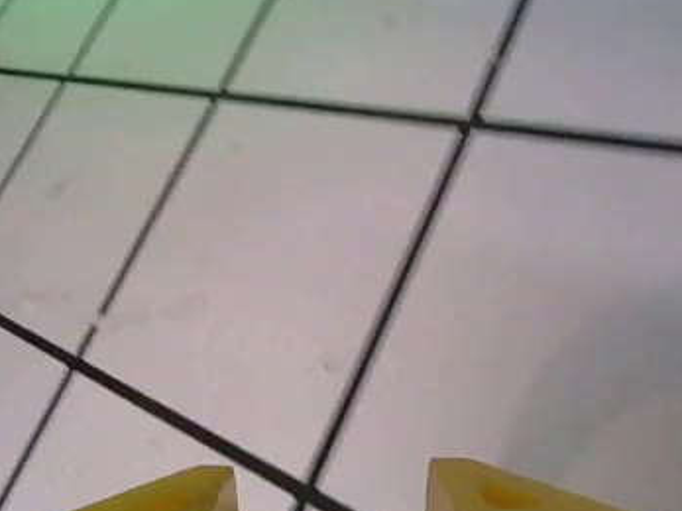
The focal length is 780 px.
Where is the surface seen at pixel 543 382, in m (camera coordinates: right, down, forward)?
(0.042, 0.026, 0.163)

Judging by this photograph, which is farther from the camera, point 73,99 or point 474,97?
point 73,99

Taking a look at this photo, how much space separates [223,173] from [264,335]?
0.06 meters

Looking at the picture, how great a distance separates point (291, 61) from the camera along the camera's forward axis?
249mm

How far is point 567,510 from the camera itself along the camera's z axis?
7.8 cm

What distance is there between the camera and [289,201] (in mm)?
223

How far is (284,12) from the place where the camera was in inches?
10.37

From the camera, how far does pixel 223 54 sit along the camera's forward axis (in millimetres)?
272

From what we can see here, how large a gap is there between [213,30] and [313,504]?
0.584ft

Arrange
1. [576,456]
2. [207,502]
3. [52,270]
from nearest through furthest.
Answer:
1. [207,502]
2. [576,456]
3. [52,270]

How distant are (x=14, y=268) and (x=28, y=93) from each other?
0.10m

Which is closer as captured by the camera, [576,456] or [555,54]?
[576,456]

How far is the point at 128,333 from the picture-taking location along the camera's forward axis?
23.5 cm

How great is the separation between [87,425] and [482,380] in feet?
0.40

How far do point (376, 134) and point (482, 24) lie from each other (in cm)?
4.2

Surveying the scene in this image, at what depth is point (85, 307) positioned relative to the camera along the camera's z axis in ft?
0.82

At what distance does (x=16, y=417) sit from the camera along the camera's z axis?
9.66 inches

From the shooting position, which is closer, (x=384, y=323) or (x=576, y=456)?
(x=576, y=456)

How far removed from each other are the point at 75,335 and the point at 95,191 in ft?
0.18

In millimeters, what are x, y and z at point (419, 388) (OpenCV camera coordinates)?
(18, 30, 177)

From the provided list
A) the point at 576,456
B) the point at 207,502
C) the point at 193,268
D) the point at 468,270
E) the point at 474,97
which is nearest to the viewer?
the point at 207,502

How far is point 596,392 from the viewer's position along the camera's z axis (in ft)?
0.51

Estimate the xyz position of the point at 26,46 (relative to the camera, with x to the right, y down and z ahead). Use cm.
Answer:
(-15.0, -10.0, 35.9)
